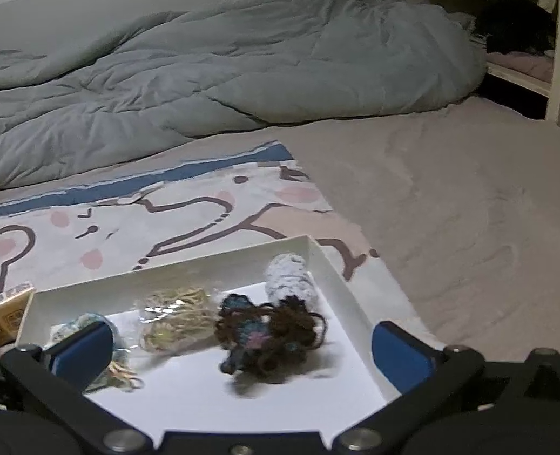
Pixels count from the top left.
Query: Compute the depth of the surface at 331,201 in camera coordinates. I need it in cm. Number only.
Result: 60.8
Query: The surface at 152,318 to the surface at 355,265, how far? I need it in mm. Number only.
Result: 222
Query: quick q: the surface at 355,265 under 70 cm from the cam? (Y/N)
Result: Y
